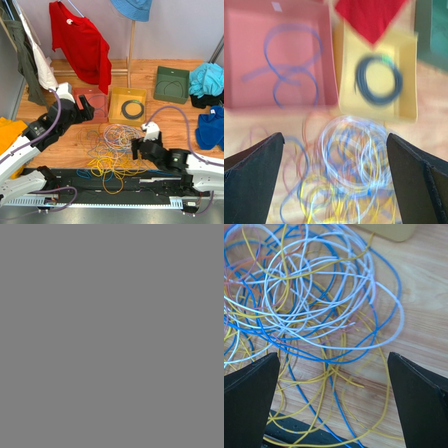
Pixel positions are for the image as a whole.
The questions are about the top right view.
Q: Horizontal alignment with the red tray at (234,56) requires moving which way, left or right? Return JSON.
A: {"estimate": "left"}
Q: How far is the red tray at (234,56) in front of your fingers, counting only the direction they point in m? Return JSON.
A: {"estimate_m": 0.219}
